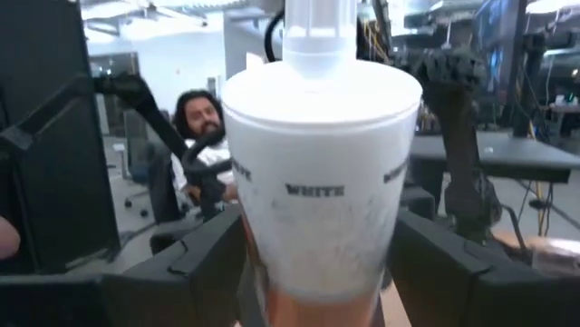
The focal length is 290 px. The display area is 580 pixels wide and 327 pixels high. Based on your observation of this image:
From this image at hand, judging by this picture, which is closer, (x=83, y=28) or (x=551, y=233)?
(x=83, y=28)

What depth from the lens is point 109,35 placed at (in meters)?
4.14

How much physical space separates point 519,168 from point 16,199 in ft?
7.69

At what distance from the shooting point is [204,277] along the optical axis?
6.3cm

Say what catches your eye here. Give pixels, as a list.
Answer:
- person (204, 136)

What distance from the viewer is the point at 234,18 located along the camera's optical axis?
4.27m

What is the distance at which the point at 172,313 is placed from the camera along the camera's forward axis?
0.05 meters

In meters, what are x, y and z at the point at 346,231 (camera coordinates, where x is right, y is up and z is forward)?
(0.015, -0.016, 0.074)

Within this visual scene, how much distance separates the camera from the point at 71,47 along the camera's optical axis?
6.018 ft

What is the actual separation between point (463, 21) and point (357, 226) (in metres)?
4.75

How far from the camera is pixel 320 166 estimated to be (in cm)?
6.5

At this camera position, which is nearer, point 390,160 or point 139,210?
point 390,160

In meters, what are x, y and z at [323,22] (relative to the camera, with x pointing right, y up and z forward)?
(0.008, 0.032, 0.066)

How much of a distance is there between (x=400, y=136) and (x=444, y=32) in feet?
15.53

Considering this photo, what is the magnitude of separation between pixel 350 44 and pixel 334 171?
0.101 ft

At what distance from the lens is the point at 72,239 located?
6.356 feet

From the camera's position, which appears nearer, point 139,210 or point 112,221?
point 112,221

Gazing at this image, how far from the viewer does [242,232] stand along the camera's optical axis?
0.299 ft
